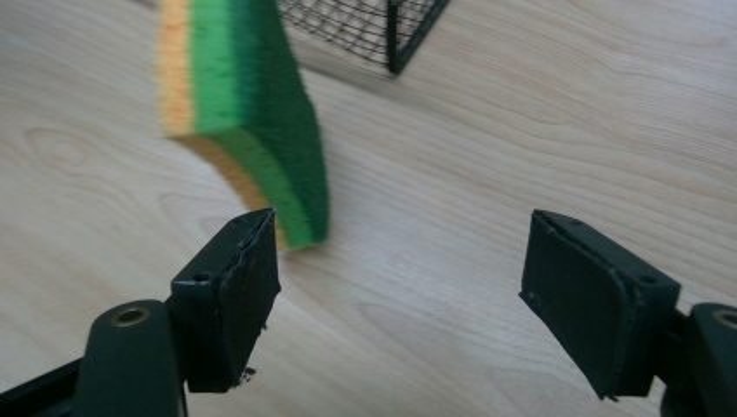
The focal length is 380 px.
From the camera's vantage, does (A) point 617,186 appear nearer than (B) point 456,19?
Yes

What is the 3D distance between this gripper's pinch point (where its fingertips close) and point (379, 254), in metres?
0.064

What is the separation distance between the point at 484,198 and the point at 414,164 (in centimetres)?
3.8

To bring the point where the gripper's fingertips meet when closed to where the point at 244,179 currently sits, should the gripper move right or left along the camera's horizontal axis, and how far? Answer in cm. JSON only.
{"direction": "left", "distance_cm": 4.8}

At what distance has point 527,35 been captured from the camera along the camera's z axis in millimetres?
222

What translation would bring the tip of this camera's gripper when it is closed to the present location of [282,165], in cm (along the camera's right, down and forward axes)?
(-3.6, -2.0, 0.9)

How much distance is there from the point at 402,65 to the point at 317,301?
0.456 ft

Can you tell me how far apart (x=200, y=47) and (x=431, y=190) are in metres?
0.121

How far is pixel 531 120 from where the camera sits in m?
0.199

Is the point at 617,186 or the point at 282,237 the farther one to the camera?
the point at 617,186

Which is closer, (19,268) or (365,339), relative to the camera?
(365,339)

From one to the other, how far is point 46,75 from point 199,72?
0.215 m

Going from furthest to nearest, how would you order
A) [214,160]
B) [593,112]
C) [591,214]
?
[593,112]
[591,214]
[214,160]

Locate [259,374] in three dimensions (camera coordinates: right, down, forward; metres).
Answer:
(-0.045, 0.070, 0.158)

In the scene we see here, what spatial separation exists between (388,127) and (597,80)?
0.389ft

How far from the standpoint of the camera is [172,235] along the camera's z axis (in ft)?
0.610

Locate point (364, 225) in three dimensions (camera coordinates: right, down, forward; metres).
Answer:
(-0.002, 0.008, 0.181)

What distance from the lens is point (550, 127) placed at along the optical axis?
197mm

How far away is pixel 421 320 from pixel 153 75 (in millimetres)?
210

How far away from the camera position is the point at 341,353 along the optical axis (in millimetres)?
159

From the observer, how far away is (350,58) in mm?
222

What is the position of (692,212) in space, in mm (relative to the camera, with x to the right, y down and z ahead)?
(151, 2, 175)

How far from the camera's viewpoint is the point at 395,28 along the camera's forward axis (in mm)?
182

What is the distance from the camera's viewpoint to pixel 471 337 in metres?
0.158

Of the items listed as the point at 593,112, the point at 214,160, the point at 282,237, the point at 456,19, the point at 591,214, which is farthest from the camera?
the point at 456,19

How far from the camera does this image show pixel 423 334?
0.160m

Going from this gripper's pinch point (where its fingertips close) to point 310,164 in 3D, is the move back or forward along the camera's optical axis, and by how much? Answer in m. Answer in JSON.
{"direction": "forward", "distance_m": 0.046}
